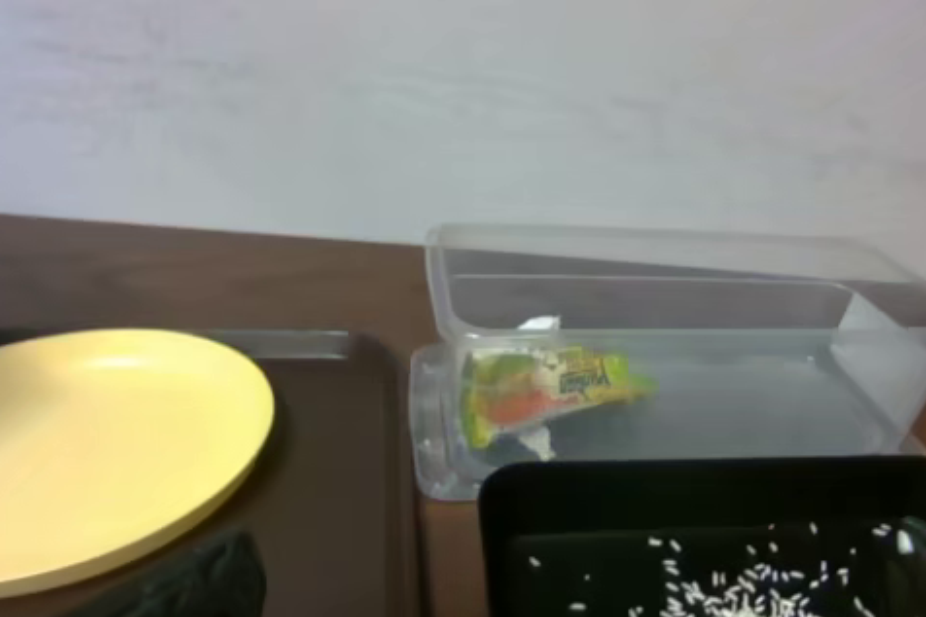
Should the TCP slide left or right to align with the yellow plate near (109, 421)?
left
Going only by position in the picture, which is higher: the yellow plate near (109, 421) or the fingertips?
the yellow plate near (109, 421)
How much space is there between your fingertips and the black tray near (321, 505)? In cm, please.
25.0 centimeters
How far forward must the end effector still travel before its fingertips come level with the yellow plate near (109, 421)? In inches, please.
8.5 inches
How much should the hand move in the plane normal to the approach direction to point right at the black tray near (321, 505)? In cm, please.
left: 11.9 centimeters, down: 12.9 centimeters
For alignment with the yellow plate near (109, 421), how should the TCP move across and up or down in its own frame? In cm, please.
left: 24.3 centimeters, down: 10.4 centimeters
